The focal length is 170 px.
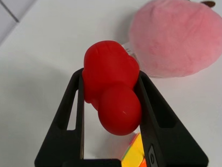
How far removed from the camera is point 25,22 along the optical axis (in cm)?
33.8

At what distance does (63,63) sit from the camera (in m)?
0.30

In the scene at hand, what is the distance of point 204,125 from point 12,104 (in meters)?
0.30

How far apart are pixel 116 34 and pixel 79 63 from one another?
85 millimetres

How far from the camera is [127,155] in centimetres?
20.1

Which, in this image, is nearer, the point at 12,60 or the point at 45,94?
the point at 45,94

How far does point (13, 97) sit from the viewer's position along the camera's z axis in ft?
0.94

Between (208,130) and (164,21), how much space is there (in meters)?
0.16

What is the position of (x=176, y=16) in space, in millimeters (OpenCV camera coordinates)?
(83, -85, 227)

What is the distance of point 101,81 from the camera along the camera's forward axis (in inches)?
3.82

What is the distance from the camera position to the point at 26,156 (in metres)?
0.26

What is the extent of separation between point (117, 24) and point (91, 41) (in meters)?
0.06

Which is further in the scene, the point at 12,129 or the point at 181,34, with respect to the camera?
the point at 12,129

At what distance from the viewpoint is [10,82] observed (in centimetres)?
29.8

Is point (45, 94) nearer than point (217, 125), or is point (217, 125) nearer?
point (217, 125)

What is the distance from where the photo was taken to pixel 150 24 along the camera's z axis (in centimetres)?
24.1

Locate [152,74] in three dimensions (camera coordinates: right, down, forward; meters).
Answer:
(0.061, -0.013, 0.262)
